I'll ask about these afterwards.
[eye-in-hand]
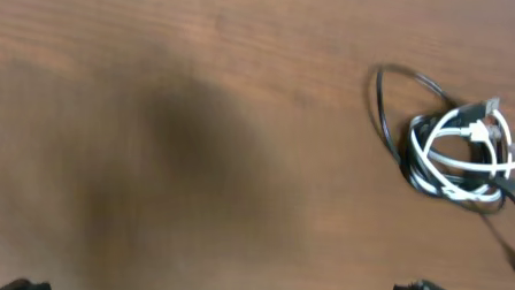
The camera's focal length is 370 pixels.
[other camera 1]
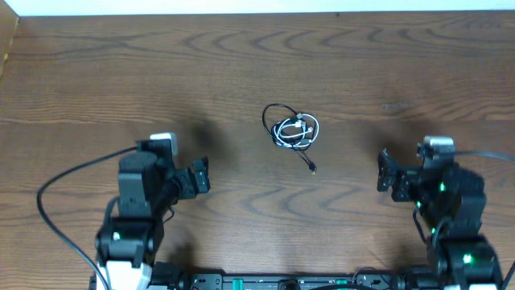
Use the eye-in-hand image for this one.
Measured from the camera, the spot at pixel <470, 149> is 14 inches away.
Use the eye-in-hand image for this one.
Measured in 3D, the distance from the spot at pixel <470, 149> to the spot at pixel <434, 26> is 5 inches.
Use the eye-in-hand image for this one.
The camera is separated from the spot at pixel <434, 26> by 16 inches.
